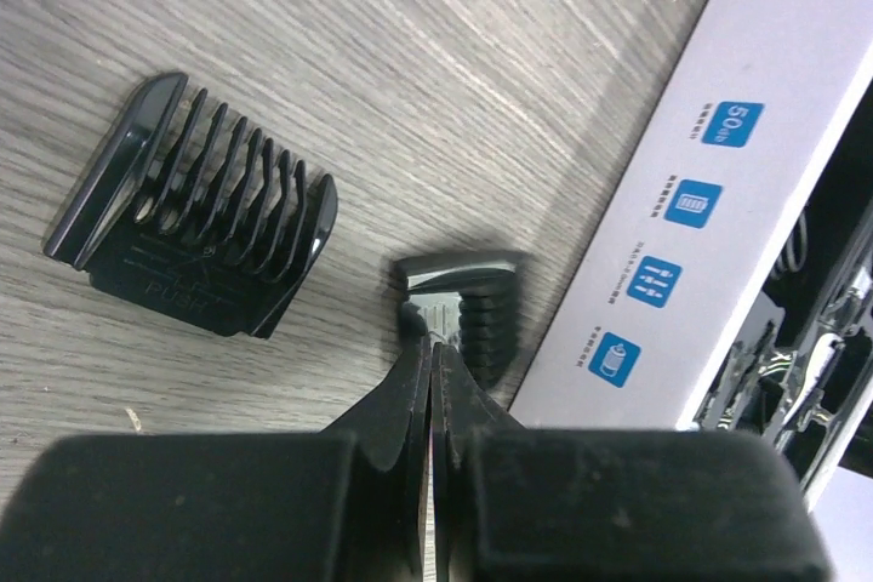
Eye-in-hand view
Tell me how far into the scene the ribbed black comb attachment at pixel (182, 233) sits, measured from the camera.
~10.5 cm
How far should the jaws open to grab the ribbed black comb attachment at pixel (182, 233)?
~4.7 cm
